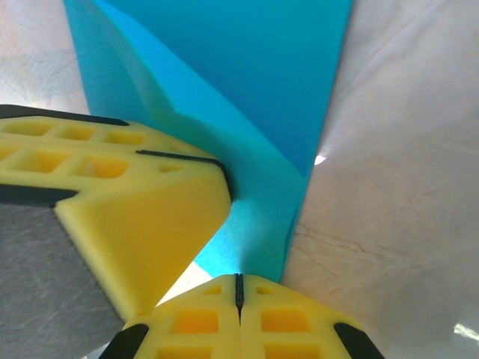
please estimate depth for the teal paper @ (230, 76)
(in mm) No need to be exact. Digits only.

66

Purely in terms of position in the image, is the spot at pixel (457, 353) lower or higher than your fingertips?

lower

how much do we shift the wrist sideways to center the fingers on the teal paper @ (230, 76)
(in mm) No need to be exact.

left 3

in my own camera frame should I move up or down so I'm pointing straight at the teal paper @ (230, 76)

up

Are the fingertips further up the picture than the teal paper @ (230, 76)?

no

